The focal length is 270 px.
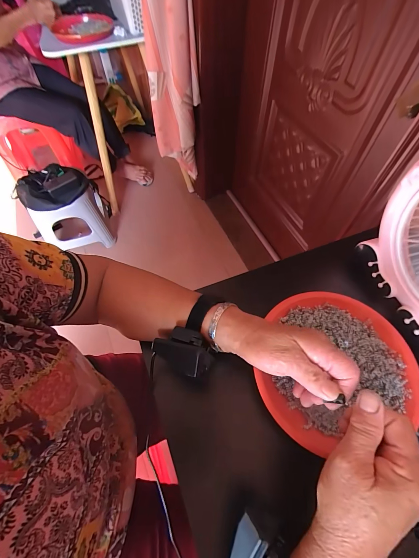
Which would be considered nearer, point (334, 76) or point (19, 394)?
point (19, 394)

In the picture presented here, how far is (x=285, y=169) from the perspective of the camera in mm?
1056

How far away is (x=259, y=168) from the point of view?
49.33 inches

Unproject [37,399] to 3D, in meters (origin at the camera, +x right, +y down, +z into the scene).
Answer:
(-0.162, 0.113, 0.250)

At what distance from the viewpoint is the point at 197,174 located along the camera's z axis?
4.587 ft

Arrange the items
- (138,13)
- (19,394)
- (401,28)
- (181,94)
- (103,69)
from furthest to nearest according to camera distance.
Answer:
(103,69), (181,94), (138,13), (401,28), (19,394)

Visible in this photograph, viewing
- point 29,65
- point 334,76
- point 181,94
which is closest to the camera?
point 334,76

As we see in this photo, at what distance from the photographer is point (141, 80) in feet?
5.968

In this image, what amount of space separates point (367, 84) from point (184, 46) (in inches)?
24.24

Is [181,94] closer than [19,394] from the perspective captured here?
No

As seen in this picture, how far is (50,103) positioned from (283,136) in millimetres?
929

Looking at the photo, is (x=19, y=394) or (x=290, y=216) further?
(x=290, y=216)

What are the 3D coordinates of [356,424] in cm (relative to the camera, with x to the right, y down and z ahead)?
(11.9, 11.8, 21.6)

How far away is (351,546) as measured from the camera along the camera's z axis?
185 mm

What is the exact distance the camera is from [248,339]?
0.258 m

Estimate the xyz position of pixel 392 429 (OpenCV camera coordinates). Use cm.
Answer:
(14.5, 12.0, 21.0)

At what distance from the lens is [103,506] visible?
0.987ft

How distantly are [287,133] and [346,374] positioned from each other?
0.978 metres

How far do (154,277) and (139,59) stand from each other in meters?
1.911

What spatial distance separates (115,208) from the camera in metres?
1.435

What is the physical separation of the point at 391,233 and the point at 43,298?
0.442 m

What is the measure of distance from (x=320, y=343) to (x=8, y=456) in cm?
27.7

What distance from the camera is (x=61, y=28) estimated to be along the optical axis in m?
0.879
